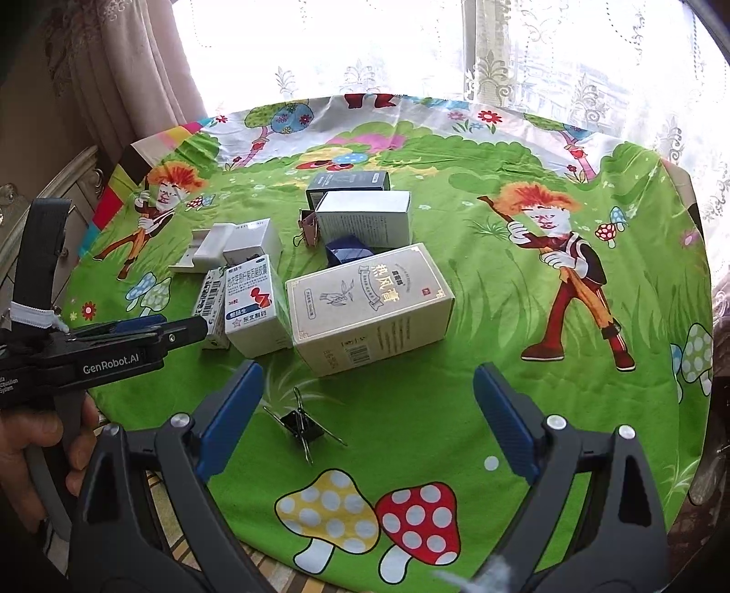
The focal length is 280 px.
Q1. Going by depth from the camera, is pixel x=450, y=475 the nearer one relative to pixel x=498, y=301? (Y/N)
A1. Y

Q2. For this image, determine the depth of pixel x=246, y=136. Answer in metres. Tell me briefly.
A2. Depth: 0.506 meters.

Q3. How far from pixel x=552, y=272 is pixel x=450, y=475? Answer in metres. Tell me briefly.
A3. About 0.194 meters apart.

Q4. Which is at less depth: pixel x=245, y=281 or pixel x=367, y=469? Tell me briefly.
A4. That would be pixel x=367, y=469.

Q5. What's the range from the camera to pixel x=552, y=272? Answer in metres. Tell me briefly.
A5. Somewhere near 0.221 meters.

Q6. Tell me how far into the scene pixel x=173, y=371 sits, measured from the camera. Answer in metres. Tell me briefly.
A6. The depth is 0.196 meters.

